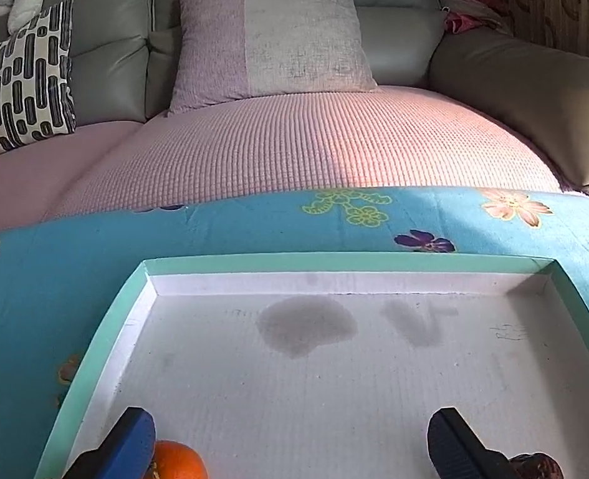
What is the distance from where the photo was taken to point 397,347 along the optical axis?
0.690 ft

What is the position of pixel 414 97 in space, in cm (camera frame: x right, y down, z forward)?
(22.1, -27.4, 66.3)

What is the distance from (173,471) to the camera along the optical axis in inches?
5.00

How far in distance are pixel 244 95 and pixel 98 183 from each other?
343 millimetres

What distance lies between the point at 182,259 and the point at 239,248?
6.4 centimetres

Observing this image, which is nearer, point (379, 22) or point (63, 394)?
point (63, 394)

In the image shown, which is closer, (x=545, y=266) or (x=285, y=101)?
(x=545, y=266)

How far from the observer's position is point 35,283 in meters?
0.295

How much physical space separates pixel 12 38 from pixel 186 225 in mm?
938

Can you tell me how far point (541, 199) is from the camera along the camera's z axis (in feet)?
1.174

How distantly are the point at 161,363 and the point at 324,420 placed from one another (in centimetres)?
10.5

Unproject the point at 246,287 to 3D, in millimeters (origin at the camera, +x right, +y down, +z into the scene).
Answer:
(-32, 32, 255)

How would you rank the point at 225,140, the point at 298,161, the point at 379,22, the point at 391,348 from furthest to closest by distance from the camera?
1. the point at 379,22
2. the point at 225,140
3. the point at 298,161
4. the point at 391,348

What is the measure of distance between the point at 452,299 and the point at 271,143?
0.328 meters

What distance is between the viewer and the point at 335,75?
0.689m

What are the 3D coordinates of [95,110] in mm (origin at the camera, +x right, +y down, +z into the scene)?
(-506, -355, 859)

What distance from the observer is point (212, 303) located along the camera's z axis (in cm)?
25.3

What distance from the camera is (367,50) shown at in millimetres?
830

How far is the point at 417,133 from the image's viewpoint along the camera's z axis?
49.3 cm

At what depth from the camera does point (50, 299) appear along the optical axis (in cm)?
27.5

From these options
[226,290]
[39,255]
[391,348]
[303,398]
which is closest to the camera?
[303,398]

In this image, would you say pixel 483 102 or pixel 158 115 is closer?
pixel 483 102

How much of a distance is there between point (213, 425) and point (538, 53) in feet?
2.612
